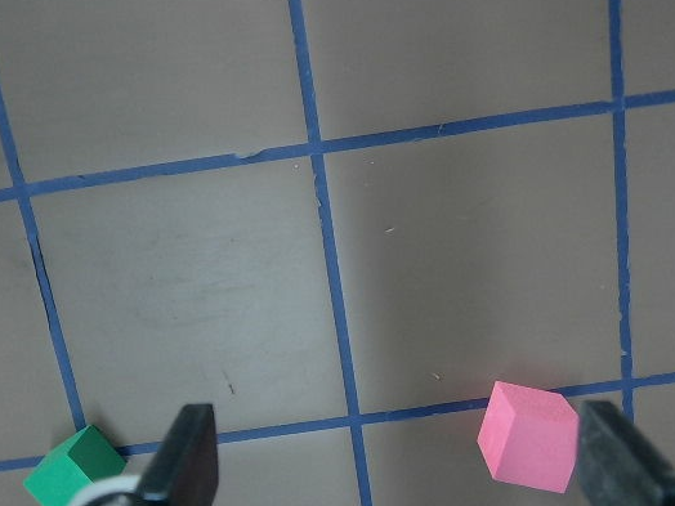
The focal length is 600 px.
Q: Please report the distance between the lens and pixel <671, 151>. A rough figure will do.
A: 469 millimeters.
Q: Let me check the distance from pixel <219, 209> to pixel <419, 231>. A rough figure will do.
A: 161 millimeters.
Q: Depth estimate for pixel <419, 231>, please. A rough figure will do.
A: 485 millimeters.
Q: From where this photo was taken, how far away is pixel <128, 250>? A rough figure will do.
A: 492 millimeters.
Q: Measure pixel <169, 206> to pixel <545, 156>, straight line. A rough figure will do.
A: 300 millimeters.
Q: Camera distance of pixel <169, 206>? A rough figure will do.
A: 484 millimeters.
